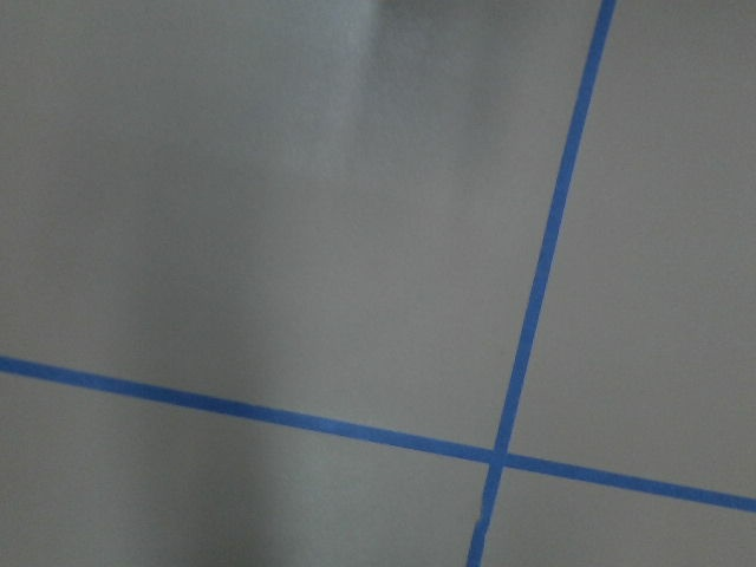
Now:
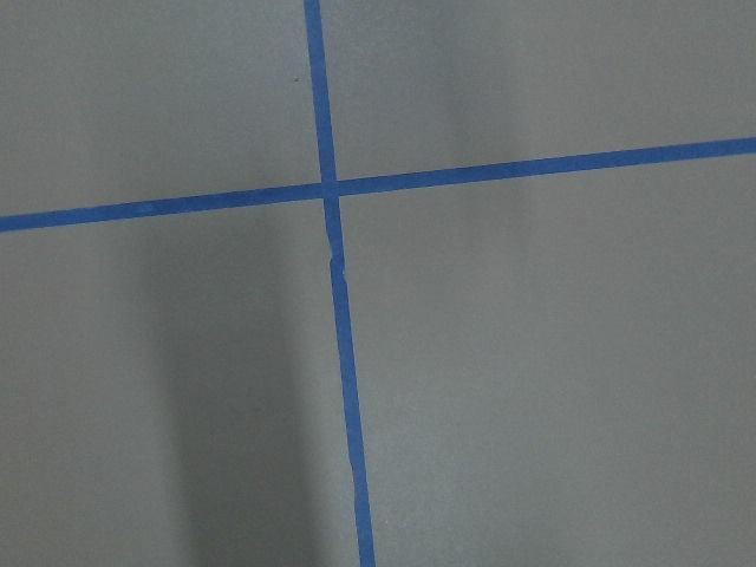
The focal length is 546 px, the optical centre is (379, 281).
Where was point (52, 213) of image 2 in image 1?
[236, 402]
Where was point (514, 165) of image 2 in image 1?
[657, 484]
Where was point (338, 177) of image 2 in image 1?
[509, 450]
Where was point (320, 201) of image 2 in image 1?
[486, 466]
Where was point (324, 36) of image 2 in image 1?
[538, 321]
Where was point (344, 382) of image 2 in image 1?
out of view
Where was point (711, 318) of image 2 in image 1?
out of view
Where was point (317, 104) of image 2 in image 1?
[512, 379]
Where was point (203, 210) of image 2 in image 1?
[379, 443]
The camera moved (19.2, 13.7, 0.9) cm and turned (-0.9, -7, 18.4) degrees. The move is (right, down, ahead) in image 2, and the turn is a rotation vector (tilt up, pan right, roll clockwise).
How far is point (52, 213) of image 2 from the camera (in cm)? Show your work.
Match in image 1: (236, 402)
Lens distortion: small
Without the rotation = (236, 402) rotated by (0.9, 7, -18.4) degrees = (347, 418)
Disparity in x = 347 - 52 = 295 px
Pixels from centre = 347 - 379 = -32 px
Depth = (focal length · move right - pixels from centre · move ahead) / disparity = (546 · 19.2 - (-32) · 0.9) / 295 = (10483.2 - (-28.8)) / 295 = 10512 / 295 = 35.6 cm
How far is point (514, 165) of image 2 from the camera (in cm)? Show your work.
Match in image 1: (657, 484)
Lens distortion: small
Without the rotation = (657, 484) rotated by (0.9, 7, -18.4) degrees = (799, 374)
Disparity in x = 799 - 514 = 285 px
Pixels from centre = 799 - 379 = 420 px
Depth = (focal length · move right - pixels from centre · move ahead) / disparity = (546 · 19.2 - 420 · 0.9) / 285 = (10483.2 - 378) / 285 = 10105.2 / 285 = 35.5 cm
